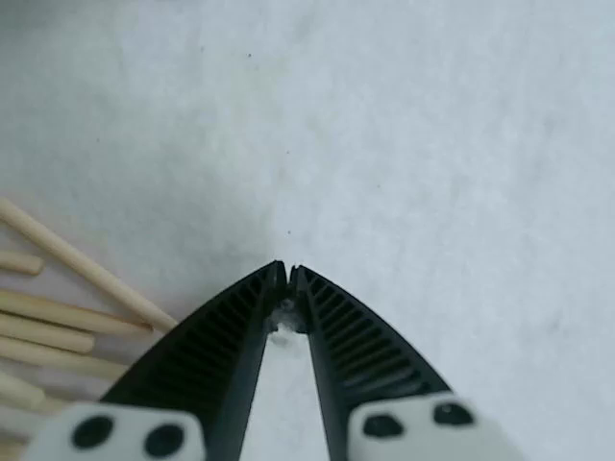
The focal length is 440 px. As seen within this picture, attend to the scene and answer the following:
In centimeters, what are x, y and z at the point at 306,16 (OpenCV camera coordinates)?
(0.2, -8.5, 17.9)

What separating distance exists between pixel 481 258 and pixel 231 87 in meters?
0.128

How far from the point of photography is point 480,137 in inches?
7.63

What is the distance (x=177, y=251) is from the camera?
0.164m

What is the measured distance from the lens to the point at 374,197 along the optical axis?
182 millimetres

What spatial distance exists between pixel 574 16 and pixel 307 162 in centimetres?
14.9

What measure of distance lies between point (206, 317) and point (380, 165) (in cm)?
10.4

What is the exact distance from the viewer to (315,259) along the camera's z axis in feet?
0.574

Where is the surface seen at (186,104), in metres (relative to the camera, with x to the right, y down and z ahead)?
(-0.044, -0.046, 0.167)

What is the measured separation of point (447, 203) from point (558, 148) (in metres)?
0.063

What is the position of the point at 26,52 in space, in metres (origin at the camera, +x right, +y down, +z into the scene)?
(-0.100, -0.062, 0.158)

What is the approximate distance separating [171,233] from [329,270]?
0.207 ft

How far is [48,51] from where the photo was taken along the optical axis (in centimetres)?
15.9

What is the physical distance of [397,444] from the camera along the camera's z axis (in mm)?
75

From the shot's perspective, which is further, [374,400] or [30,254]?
[30,254]

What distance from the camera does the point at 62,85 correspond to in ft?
0.523

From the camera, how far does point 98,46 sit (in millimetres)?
162

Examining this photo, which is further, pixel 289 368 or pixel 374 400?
pixel 289 368

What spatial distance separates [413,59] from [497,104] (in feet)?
0.144

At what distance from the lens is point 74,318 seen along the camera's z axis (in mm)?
151

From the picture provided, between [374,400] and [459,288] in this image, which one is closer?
[374,400]
